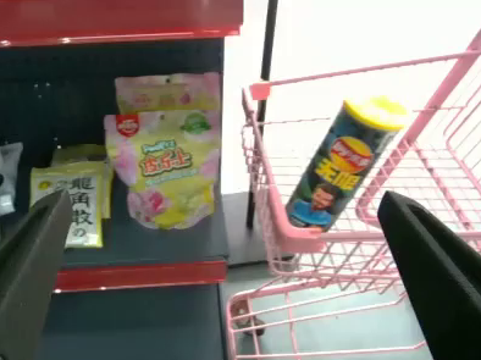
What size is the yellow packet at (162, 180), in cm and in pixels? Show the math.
Real span ≈ 19.3 cm
Opposite edges: (162, 111), (162, 228)
Span in pixels = 228 - 111 = 117 px
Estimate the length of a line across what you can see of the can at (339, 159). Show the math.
Real span ≈ 5.9 cm
Opposite edges: (320, 145), (364, 177)
Span in pixels = sqrt((364 - 320)^2 + (177 - 145)^2) = 54 px
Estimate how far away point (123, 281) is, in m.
0.65
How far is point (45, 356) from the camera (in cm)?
93.5
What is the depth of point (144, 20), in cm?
33.1
